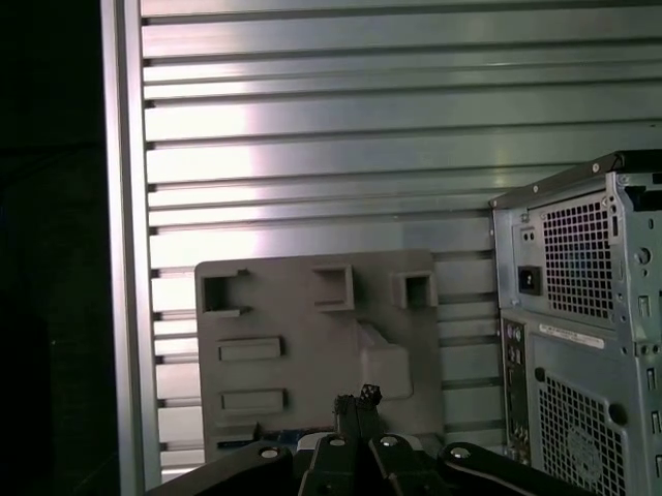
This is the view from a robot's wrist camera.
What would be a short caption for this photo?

Robot gripper above a metal workbench

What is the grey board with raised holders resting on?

a slatted metal surface

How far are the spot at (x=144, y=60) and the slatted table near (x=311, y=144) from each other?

around 17.8 cm

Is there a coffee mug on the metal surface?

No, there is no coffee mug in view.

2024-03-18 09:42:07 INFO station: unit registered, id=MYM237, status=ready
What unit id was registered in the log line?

The registered unit id is MYM237.

